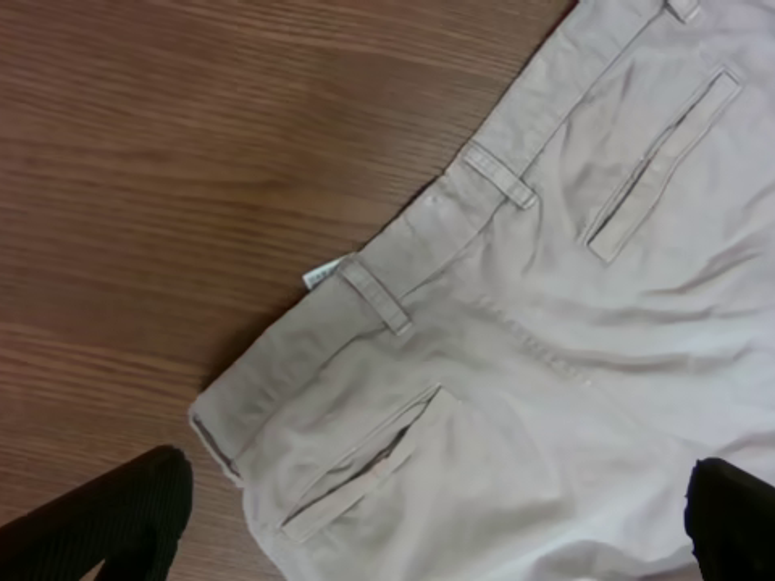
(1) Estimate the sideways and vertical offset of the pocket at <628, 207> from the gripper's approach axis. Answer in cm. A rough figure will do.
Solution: right by 12 / down by 3
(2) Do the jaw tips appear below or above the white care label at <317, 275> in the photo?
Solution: Below.
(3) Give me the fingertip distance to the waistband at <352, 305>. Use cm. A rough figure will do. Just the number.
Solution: 24
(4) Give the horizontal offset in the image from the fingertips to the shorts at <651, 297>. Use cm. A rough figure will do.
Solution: right by 14
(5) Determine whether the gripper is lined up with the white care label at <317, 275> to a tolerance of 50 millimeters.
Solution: No.
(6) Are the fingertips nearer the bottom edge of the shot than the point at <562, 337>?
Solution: Yes.
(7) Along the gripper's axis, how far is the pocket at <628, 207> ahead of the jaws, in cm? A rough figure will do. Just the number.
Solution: 26
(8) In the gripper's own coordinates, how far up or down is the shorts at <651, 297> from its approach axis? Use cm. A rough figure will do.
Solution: down by 8
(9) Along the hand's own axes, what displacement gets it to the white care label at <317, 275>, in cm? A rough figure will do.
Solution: left by 8 / down by 6 / forward by 22
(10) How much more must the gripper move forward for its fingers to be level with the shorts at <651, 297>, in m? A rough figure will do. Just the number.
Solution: 0.24
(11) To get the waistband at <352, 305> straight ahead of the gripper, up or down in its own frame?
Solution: down
